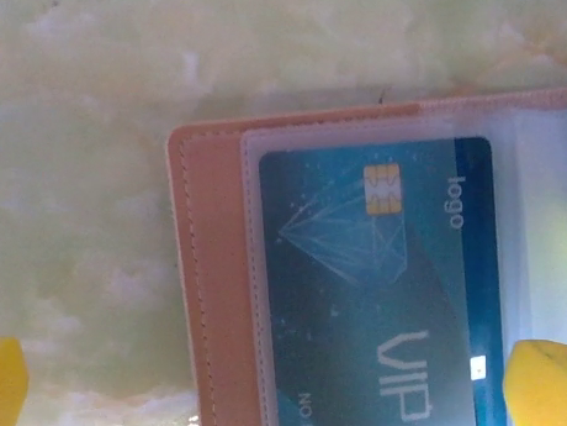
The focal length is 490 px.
> I want to know how far the teal credit card at pixel column 381, row 280 is from the camera.
11.4 centimetres.
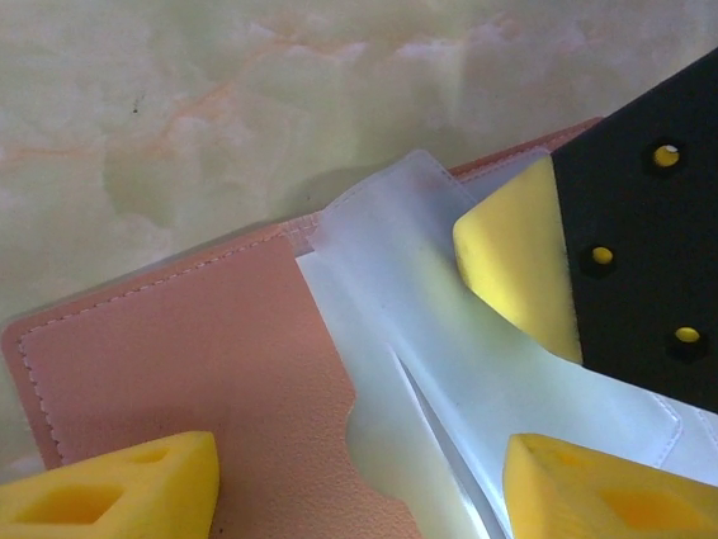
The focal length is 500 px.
> I want to know how far the surface at column 686, row 395 is from the camera.
7.6 centimetres.
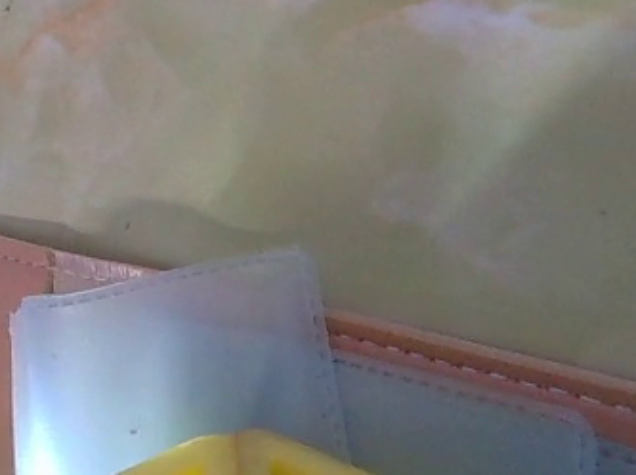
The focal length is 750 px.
> I want to know how far the surface at column 247, row 273 is from the camera.
9.8 centimetres.
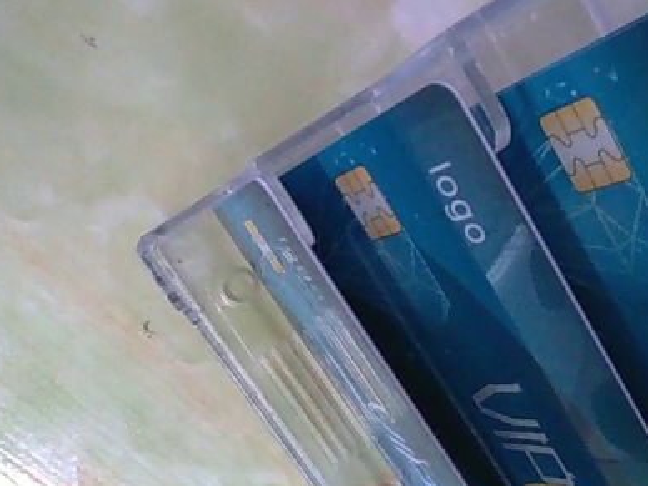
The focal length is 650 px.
> I want to know how far the surface at column 317, row 100 is from the camera.
14.2 centimetres.
